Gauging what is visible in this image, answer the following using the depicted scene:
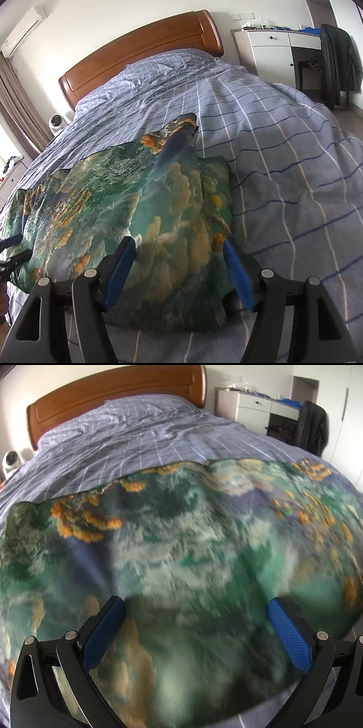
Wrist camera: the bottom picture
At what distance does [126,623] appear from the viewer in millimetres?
99

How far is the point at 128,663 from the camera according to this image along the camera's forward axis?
0.270 feet

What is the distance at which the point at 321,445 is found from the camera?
3.960 feet

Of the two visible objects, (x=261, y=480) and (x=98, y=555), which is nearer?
(x=98, y=555)

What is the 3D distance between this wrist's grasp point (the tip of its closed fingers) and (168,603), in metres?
0.031

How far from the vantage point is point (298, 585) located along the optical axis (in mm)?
99

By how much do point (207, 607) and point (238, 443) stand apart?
558 millimetres

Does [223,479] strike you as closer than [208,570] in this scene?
No

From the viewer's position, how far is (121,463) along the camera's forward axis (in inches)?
15.61

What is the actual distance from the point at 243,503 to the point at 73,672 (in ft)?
0.584

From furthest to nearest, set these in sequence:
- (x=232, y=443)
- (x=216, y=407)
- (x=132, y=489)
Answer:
(x=216, y=407), (x=232, y=443), (x=132, y=489)

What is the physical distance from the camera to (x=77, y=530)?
148mm

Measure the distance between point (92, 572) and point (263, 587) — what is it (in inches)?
5.04

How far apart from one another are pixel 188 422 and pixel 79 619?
964mm

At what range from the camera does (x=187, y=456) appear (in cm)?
40.1

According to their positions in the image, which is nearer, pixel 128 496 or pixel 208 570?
pixel 208 570

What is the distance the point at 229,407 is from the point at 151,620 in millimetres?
1831

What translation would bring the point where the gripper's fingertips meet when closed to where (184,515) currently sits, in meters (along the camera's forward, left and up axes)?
(0.020, 0.007, 0.065)

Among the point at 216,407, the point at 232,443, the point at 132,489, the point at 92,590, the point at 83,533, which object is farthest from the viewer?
the point at 216,407

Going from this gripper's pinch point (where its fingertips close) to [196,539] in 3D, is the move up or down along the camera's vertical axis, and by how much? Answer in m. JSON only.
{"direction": "up", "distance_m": 0.043}

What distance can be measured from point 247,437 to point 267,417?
1257 millimetres

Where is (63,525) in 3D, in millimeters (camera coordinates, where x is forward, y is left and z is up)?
(152, 127, 23)

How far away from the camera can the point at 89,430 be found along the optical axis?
0.888 meters

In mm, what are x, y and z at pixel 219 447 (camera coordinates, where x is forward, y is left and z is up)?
(439, -107, 292)

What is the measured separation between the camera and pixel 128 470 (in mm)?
370

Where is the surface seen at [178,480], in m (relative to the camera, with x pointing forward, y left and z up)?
(0.178, 0.005, 0.071)

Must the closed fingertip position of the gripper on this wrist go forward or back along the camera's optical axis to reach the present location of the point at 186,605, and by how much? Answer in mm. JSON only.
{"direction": "back", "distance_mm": 27}
